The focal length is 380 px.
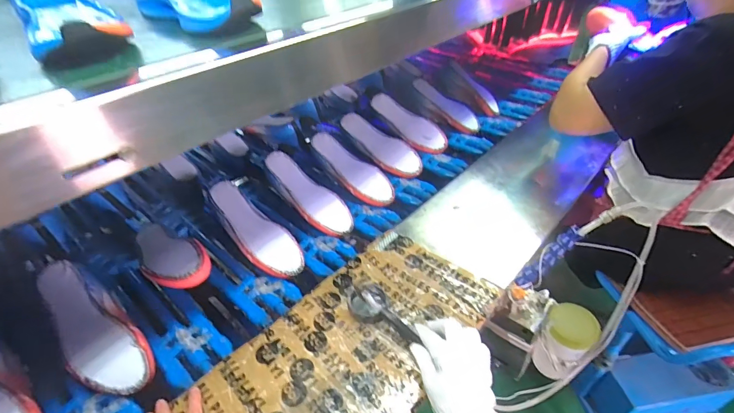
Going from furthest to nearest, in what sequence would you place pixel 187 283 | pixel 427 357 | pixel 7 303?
1. pixel 7 303
2. pixel 187 283
3. pixel 427 357

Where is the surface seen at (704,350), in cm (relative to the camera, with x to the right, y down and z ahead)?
(66.3, 28.2, 74.0)

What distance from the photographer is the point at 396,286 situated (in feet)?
2.09

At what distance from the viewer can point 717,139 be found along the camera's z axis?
701 millimetres

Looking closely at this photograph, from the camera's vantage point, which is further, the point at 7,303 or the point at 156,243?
the point at 7,303

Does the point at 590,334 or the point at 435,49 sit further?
the point at 435,49

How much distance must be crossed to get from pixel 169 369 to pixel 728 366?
1.33 meters

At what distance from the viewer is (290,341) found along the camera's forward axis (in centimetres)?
55.9

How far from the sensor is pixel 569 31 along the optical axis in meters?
1.43

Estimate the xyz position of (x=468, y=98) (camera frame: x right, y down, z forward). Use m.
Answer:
(0.325, -0.346, 1.202)

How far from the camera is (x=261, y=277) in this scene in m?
0.69

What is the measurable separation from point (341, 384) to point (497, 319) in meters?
0.32

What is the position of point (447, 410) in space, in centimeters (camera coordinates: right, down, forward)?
(9.5, 24.3, 44.9)

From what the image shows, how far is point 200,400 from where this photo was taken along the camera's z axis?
0.48 m

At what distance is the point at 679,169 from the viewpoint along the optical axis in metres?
0.77

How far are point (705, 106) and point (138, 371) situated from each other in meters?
1.06

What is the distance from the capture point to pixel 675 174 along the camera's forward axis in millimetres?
781

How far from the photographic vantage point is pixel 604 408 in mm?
1027

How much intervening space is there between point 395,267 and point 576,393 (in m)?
0.82

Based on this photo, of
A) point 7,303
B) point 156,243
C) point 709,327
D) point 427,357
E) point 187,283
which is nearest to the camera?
point 427,357

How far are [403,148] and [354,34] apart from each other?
0.45m

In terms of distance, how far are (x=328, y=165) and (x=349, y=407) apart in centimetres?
53.3

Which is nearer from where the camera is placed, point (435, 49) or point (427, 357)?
point (427, 357)
